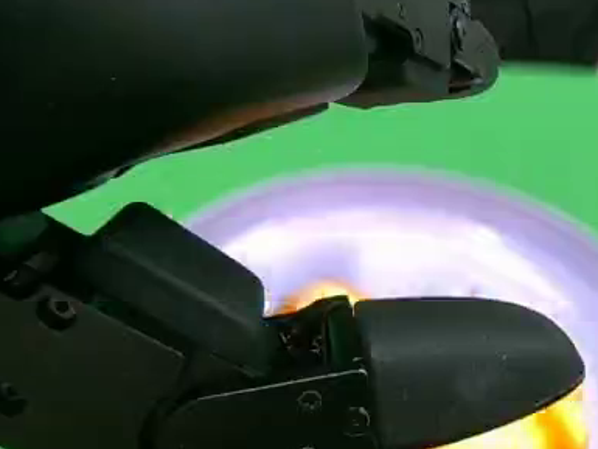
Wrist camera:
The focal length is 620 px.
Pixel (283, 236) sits 26.6 centimeters from the camera.
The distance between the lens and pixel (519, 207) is 26.2 centimeters.
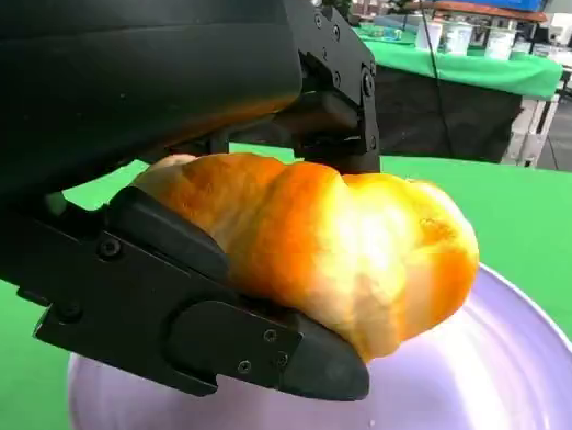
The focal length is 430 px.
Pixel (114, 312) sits 8.3 centimeters from the camera.
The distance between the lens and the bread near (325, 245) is 10.3 centimeters.
